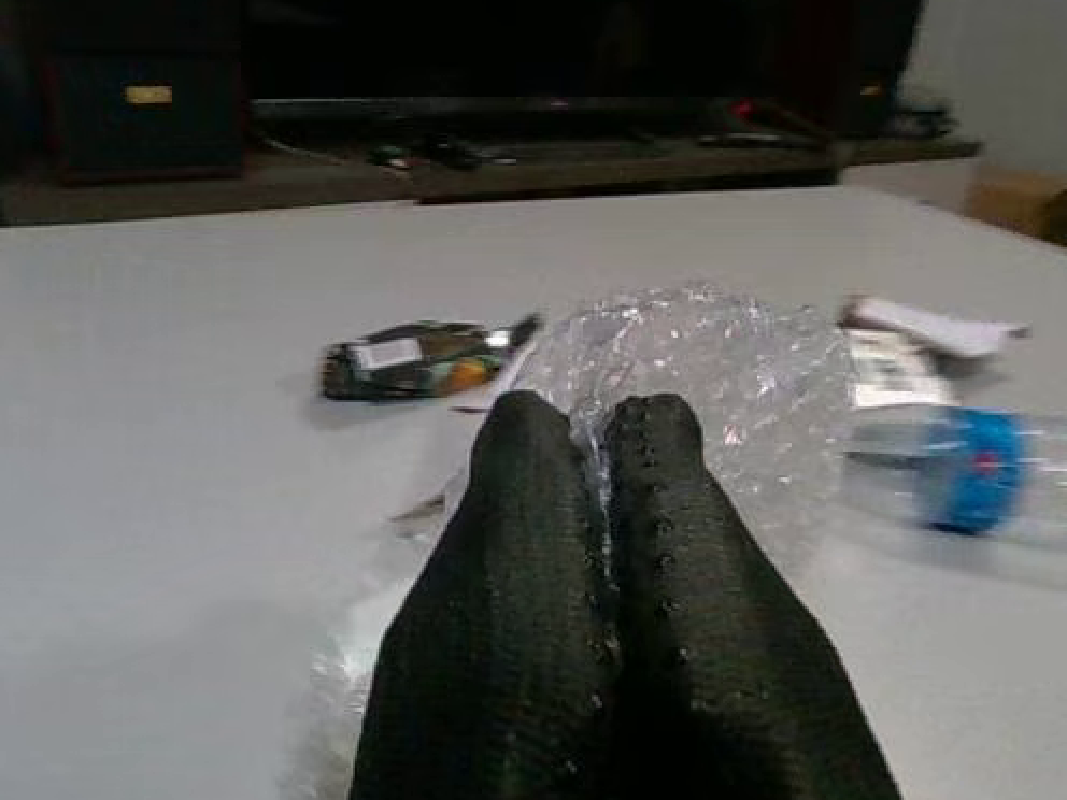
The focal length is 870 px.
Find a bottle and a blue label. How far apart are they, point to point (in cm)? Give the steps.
Bottle: pixel (1063, 484), depth: about 34.2 cm
Blue label: pixel (973, 480), depth: about 33.7 cm
Offset in the image plane: about 3.9 cm
Depth offset = 34.2 - 33.7 = 0.5 cm
Distance = sqrt(offset in the image plane^2 + depth offset^2) = sqrt(3.9^2 + 0.5^2) = 3.9 cm
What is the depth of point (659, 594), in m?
0.065
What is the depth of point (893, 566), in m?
0.330
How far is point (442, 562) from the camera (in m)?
0.069
